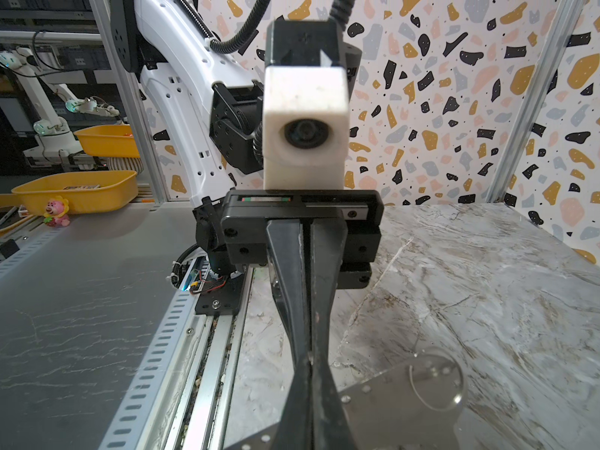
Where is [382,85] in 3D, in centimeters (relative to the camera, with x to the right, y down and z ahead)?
(21.4, -33.7, 63.9)

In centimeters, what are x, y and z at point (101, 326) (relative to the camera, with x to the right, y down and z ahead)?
(-30.2, 14.5, 40.3)

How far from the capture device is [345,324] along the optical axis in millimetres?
395

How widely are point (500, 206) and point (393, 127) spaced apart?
1.260 feet

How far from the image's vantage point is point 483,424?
0.920 feet

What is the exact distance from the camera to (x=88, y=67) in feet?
2.208

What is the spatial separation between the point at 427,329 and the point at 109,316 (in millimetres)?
502

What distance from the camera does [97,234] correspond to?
0.611 m

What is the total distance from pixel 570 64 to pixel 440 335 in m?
0.684

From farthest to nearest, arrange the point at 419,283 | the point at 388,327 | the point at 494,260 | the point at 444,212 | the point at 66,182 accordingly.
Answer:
1. the point at 66,182
2. the point at 444,212
3. the point at 494,260
4. the point at 419,283
5. the point at 388,327

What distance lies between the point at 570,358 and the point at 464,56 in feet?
2.071

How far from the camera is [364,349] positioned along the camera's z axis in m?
0.359

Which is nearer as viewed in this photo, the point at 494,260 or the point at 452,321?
the point at 452,321

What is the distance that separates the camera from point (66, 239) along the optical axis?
597mm

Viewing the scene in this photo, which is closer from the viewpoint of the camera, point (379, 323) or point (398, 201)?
point (379, 323)

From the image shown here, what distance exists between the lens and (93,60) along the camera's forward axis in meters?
0.668

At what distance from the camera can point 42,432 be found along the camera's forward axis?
0.962 feet

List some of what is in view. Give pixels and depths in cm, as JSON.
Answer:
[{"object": "cell stand yellow trays", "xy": [74, 190], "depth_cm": 63.9}]
